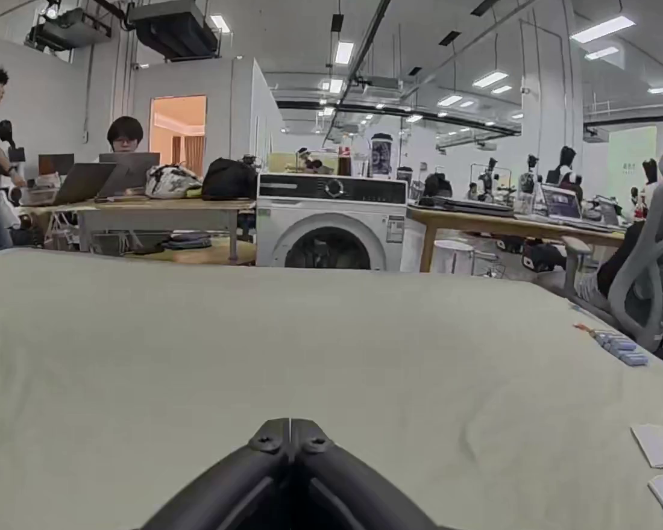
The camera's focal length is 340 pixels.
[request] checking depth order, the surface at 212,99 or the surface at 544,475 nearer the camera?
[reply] The surface at 544,475.
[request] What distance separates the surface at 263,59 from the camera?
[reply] 7.40 meters.
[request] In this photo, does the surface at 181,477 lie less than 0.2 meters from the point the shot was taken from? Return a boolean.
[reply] False
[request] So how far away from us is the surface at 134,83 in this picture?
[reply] 5.09 meters.
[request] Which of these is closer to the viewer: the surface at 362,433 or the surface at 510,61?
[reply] The surface at 362,433.
